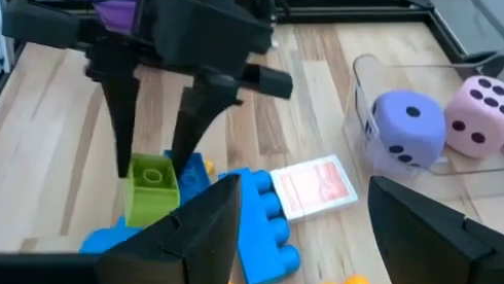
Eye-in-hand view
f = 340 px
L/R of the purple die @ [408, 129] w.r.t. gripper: Right
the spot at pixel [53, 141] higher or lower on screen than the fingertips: Higher
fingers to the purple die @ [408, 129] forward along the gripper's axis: 0.261 m
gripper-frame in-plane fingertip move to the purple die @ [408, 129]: 0.141 m right, 0.076 m down
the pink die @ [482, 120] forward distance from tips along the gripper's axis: 0.299 m
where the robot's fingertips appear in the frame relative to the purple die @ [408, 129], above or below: Below
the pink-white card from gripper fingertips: 0.298 m
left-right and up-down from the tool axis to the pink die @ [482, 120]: 0.249 m right, 0.079 m down
